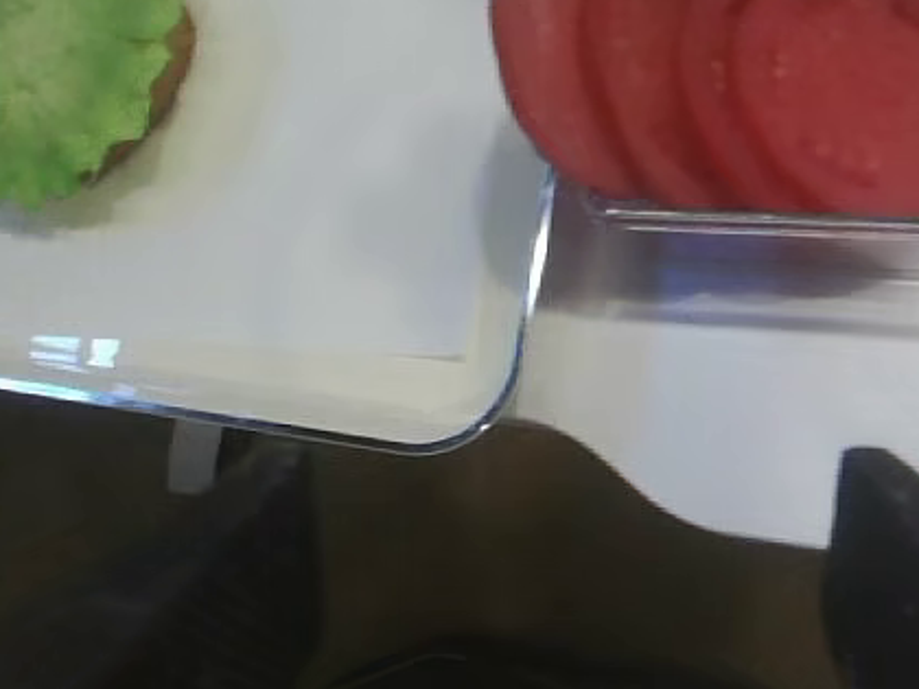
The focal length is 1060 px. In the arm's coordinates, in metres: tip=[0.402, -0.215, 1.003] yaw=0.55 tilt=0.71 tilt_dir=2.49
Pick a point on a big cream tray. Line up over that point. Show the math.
Big cream tray: at (495, 375)
Spot straight below the gripper: (765, 573)
Error right in the image ≈ -0.076 m
Error up in the image ≈ 0.057 m
Image right, in the arm's axes = (cos(yaw), sin(yaw)) = (cos(0.55), sin(0.55)) = (0.853, 0.523)
Image up, in the arm's axes = (-sin(yaw), cos(yaw)) = (-0.523, 0.853)
Move = error right × image right + error up × image up = -0.076 × (0.853, 0.523) + 0.057 × (-0.523, 0.853) = (-0.095, 0.009) m
New position = tip + move = (0.402, -0.215) + (-0.095, 0.009) = (0.307, -0.206) m
Length of the move = √((-0.095)² + 0.009²) = 0.095 m
Lined up before the move (within 0.02 m)? 0.095 ≥ 0.02, so no
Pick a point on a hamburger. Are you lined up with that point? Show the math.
Hamburger: at (49, 47)
Spot straight below the gripper: (765, 573)
Error right in the image ≈ -0.231 m
Error up in the image ≈ 0.174 m
Image right, in the arm's axes = (cos(yaw), sin(yaw)) = (cos(0.55), sin(0.55)) = (0.853, 0.523)
Image up, in the arm's axes = (-sin(yaw), cos(yaw)) = (-0.523, 0.853)
Move = error right × image right + error up × image up = -0.231 × (0.853, 0.523) + 0.174 × (-0.523, 0.853) = (-0.288, 0.028) m
New position = tip + move = (0.402, -0.215) + (-0.288, 0.028) = (0.114, -0.187) m
Length of the move = √((-0.288)² + 0.028²) = 0.289 m
Lined up (within 0.02 m)? 0.289 ≥ 0.02, so no
